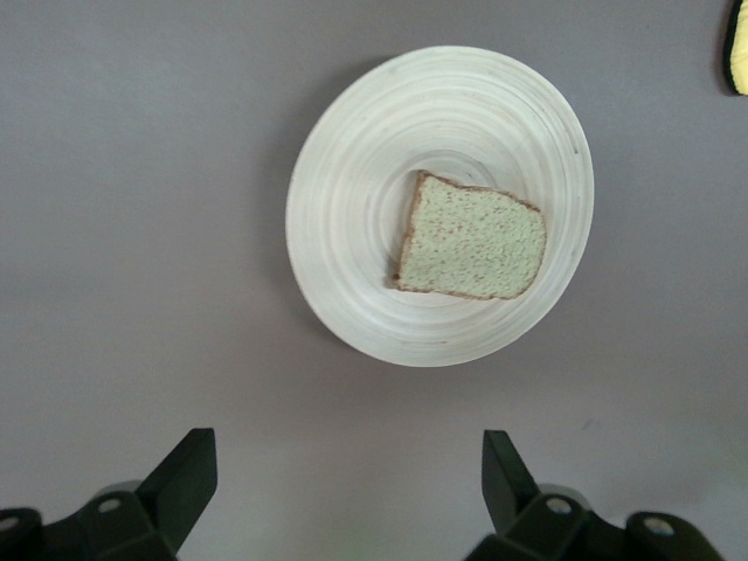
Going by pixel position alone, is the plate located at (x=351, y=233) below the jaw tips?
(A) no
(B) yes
A
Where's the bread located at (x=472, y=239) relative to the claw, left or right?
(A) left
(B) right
B
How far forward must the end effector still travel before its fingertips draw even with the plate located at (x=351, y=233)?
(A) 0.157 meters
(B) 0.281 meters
B
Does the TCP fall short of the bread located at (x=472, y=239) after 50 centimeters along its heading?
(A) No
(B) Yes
A
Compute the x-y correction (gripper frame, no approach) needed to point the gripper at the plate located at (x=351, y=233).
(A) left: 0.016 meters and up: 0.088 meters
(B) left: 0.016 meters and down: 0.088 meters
A
